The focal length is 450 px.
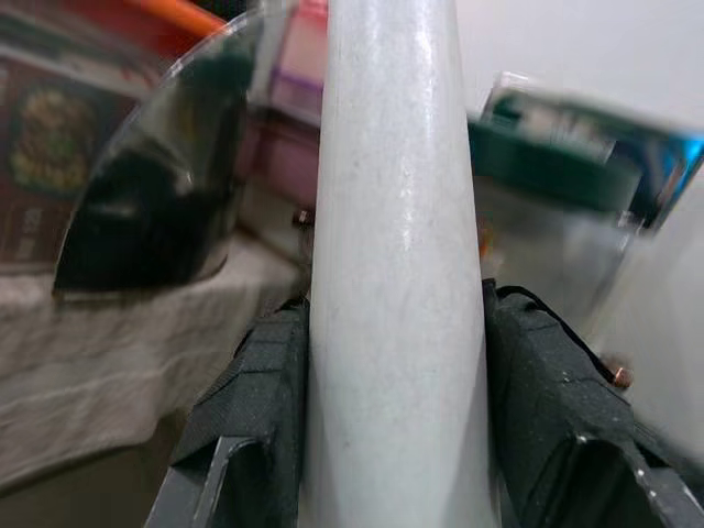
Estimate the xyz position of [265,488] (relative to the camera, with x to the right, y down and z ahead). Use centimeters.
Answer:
(-1.2, 3.1, 6.0)

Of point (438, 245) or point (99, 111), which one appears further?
point (99, 111)

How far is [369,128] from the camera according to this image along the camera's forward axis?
0.084m

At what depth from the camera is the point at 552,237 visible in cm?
41.1

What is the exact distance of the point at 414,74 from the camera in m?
0.087

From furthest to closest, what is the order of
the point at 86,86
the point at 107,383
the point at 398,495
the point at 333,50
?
the point at 107,383, the point at 86,86, the point at 333,50, the point at 398,495

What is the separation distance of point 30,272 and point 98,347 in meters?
0.097

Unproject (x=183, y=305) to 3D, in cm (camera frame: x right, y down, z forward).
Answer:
(-19.6, 5.4, 51.6)

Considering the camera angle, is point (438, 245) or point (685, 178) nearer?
point (438, 245)

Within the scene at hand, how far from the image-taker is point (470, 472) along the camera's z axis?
71 millimetres

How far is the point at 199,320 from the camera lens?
54.7cm

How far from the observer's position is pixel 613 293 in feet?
1.314

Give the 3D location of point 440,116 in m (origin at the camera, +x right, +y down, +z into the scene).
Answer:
(0.017, -0.028, 0.086)

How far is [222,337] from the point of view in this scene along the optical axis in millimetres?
591

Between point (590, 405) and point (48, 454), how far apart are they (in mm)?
573

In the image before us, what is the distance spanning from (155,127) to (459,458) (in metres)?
0.421

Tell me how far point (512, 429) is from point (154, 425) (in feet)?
1.945

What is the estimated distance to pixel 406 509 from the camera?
68mm

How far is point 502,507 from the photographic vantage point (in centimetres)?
7.4

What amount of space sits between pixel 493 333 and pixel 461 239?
18 millimetres

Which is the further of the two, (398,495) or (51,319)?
(51,319)

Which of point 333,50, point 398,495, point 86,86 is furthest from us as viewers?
point 86,86

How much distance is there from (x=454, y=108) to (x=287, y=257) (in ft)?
2.088
